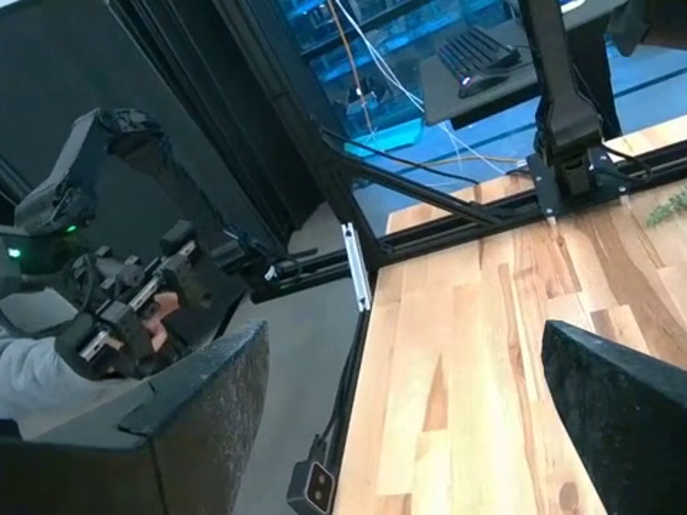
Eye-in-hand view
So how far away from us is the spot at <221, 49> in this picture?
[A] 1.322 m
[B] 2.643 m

B

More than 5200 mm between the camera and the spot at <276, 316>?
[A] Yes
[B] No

B

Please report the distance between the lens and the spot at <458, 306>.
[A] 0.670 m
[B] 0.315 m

A

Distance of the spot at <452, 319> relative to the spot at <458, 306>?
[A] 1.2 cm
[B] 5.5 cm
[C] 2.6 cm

C

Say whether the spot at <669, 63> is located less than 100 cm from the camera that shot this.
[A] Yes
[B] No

B

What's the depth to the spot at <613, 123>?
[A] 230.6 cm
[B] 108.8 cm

B

